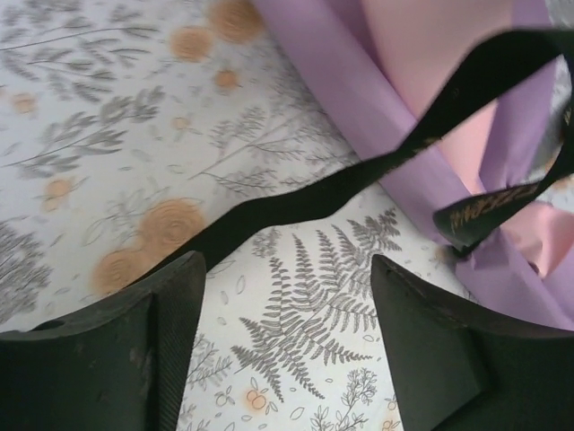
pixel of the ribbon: (296,203)
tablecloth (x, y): (90,136)
